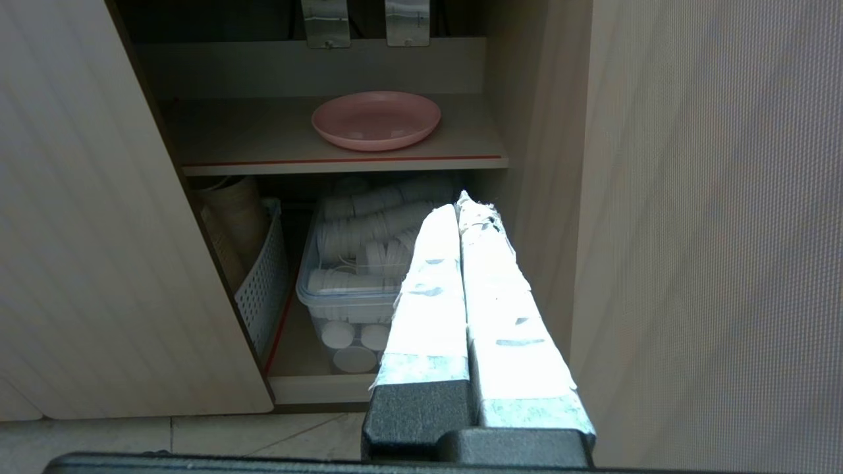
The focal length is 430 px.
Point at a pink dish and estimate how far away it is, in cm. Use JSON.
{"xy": [375, 119], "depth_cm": 70.3}
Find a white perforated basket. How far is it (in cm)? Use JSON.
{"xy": [263, 290], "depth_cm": 82.5}
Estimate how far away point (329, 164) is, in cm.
59.9
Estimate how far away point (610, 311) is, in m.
0.343
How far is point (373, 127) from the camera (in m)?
0.672
